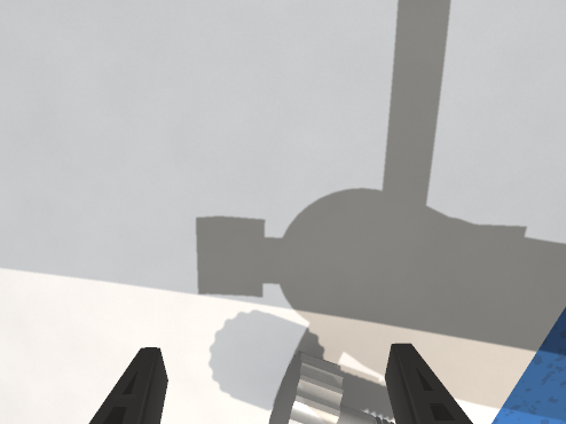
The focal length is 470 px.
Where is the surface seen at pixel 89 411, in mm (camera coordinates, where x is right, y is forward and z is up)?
(-97, 226, -100)

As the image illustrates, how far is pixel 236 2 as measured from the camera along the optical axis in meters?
0.16

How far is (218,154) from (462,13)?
0.10m

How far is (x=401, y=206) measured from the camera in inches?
7.14

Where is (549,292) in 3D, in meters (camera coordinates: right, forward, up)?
(0.103, 0.188, -0.031)

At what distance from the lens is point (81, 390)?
223 mm

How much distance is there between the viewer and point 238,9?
0.538ft

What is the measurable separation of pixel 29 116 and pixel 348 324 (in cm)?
15.6

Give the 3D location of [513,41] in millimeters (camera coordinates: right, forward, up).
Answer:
(76, 161, 56)

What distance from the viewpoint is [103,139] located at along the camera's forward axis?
0.18 metres

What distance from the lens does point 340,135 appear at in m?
0.17

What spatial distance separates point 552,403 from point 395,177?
12.2cm

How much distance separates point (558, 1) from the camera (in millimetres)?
157

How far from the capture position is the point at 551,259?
18.3cm

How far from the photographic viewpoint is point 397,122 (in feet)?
0.56
